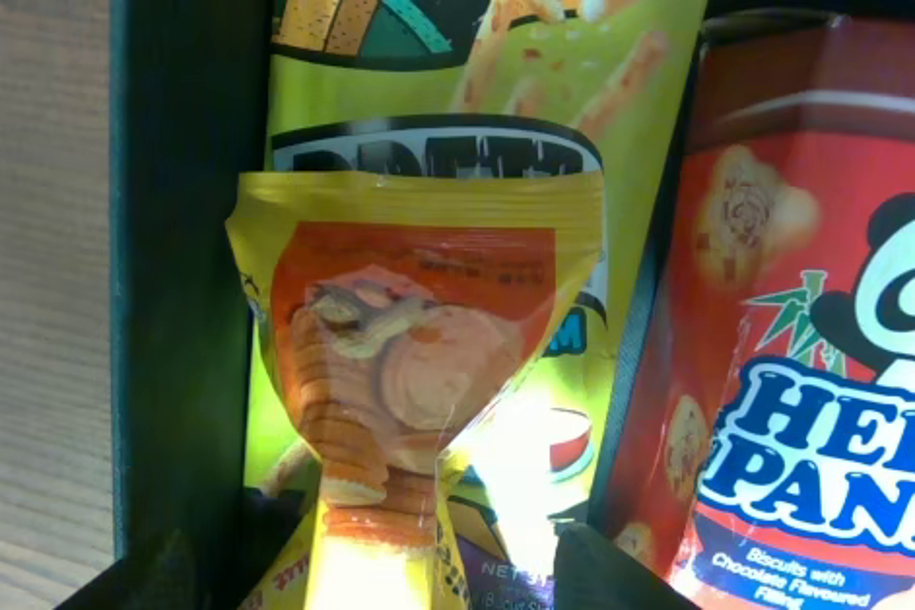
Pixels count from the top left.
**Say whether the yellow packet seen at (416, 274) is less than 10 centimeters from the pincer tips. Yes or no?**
yes

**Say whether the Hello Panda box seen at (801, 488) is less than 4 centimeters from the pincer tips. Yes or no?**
no

